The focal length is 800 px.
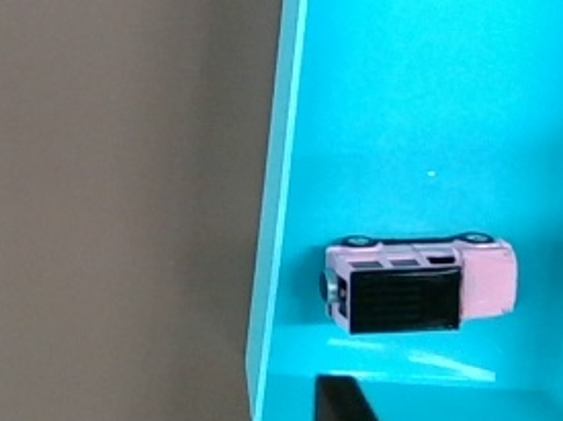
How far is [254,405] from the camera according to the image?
1.616 feet

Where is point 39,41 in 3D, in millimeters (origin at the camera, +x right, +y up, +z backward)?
(-157, 110, -495)

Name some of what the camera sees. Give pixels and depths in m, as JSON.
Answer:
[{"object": "pink jeep toy", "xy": [420, 285], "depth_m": 0.524}, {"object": "cyan bin", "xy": [463, 80], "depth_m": 0.552}]

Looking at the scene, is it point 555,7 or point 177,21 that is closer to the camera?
point 177,21

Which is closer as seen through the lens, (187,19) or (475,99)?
(187,19)

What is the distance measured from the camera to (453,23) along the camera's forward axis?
0.54 metres

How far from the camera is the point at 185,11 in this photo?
1.662 feet

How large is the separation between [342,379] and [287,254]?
412 mm

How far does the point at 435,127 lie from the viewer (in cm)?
55.8

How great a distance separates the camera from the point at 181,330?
56.7 centimetres

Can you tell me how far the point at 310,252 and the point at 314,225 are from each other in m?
0.02

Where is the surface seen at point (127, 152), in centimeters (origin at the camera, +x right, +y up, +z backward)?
(-10.3, 3.9, -52.6)

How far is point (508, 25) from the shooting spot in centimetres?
54.7

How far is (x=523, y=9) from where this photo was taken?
0.55 meters

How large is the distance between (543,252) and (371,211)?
0.408 ft

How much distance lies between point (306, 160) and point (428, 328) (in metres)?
0.13

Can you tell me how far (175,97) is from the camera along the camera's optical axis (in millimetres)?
521
